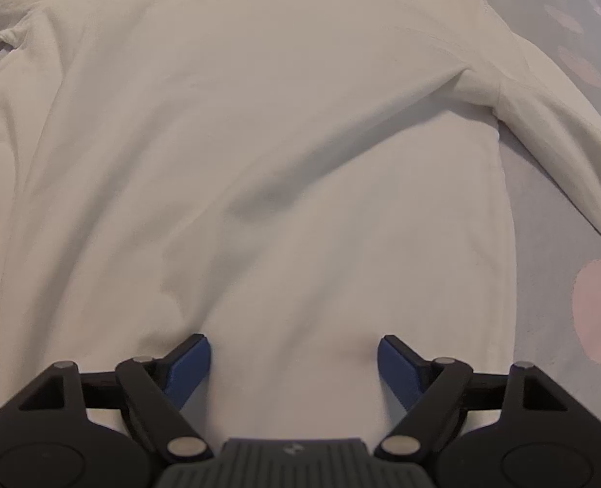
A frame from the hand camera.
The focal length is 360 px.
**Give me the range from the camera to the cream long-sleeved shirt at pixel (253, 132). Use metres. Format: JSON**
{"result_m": 0.20}

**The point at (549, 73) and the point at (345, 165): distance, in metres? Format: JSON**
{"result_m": 0.26}

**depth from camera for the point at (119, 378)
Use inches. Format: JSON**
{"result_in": 3}

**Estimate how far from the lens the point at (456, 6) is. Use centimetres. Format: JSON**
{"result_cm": 30}

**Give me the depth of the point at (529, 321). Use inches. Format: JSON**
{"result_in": 6}

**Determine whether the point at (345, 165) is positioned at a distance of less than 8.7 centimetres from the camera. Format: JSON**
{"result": false}

